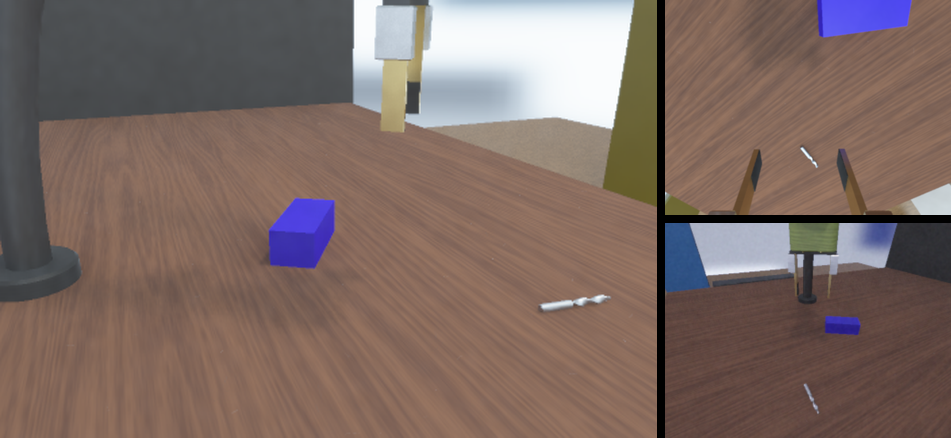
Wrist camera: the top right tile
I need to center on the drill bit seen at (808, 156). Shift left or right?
It's right for the drill bit seen at (808, 156).
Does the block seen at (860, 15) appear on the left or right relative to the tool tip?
I'd say right.
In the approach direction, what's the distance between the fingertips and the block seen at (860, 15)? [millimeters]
Roughly 127 millimeters ahead of the tips.
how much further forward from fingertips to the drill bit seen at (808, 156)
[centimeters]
About 15.3 centimeters.
